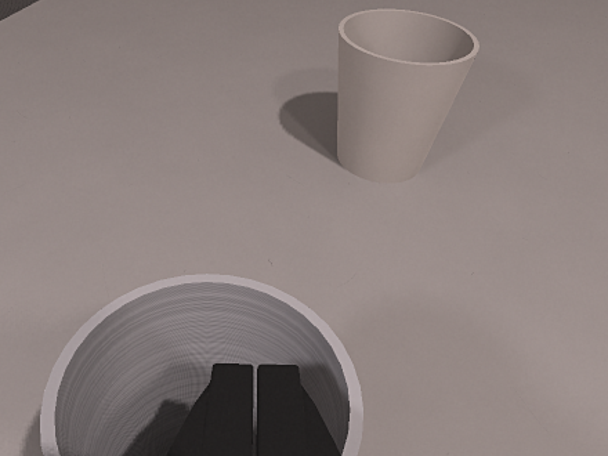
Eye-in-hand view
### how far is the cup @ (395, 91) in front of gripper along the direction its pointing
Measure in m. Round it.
0.21m

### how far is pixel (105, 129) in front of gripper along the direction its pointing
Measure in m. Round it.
0.28m

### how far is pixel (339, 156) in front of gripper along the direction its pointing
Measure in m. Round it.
0.26m

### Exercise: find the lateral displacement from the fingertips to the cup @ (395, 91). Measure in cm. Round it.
8cm to the right

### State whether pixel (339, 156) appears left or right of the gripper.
Right

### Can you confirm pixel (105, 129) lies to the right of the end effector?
No

